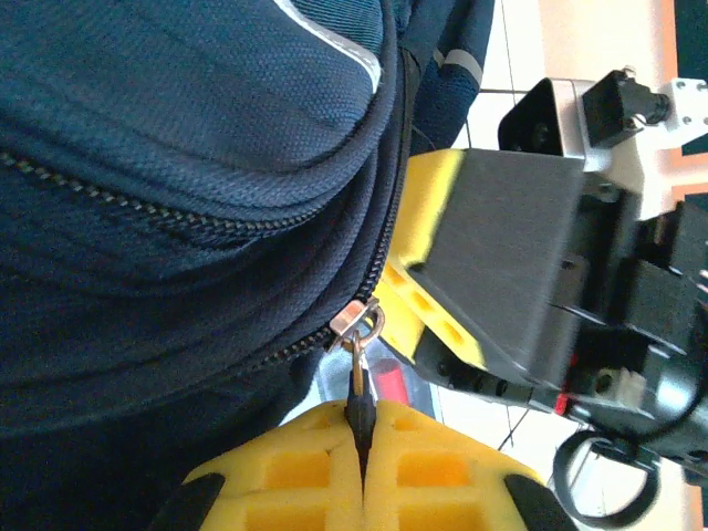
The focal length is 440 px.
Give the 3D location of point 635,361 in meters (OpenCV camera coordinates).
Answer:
(0.076, 0.025, 0.116)

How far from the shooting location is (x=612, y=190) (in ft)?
0.401

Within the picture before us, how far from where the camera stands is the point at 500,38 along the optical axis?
1.286 feet

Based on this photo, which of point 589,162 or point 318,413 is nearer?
point 318,413

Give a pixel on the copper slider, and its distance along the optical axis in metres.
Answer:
(355,322), 0.091 metres

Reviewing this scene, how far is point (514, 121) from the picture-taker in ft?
0.631

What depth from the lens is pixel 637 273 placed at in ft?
0.373

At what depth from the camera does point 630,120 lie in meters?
0.152

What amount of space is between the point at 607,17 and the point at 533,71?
12.3 centimetres

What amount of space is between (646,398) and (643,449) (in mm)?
52

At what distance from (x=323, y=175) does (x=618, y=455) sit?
0.492ft

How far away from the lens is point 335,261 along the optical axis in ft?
0.285

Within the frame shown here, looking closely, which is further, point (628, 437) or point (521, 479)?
point (628, 437)

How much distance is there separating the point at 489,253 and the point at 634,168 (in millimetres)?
88

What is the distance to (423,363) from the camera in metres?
0.177

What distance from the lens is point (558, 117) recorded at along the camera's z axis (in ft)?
0.538

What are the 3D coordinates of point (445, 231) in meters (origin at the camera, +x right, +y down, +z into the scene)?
(0.023, -0.009, 0.106)

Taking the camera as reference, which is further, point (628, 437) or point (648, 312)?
point (628, 437)
